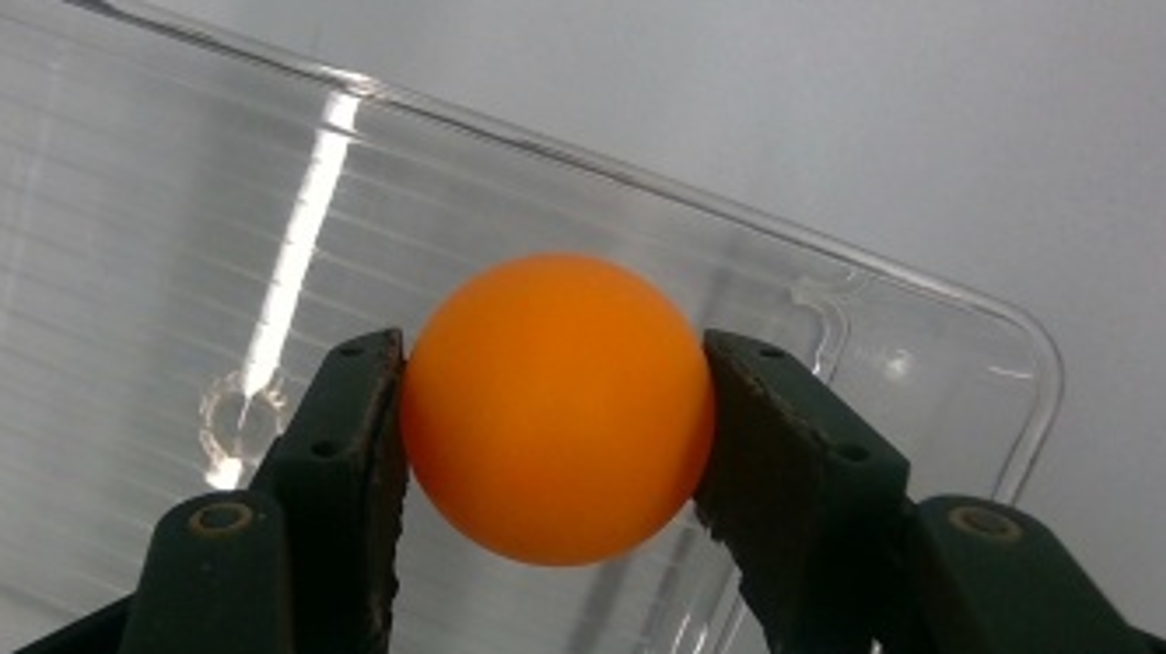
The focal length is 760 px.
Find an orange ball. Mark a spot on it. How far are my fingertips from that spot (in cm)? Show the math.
Where the fingertips would meet: pixel (551, 393), depth ≈ 11.4 cm
Orange ball: pixel (554, 407), depth ≈ 7.7 cm
Forward = object depth - fingertip depth = 7.7 - 11.4 = -3.7 cm
Right of the fingertips ≈ -0.3 cm
Down from the fingertips ≈ -0.1 cm
Distance = √(forward² + right² + down²) = √((-3.7)² + (-0.3)² + (-0.1)²) = 3.7 cm
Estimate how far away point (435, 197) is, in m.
0.18
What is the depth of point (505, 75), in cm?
17.9
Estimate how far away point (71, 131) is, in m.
0.19
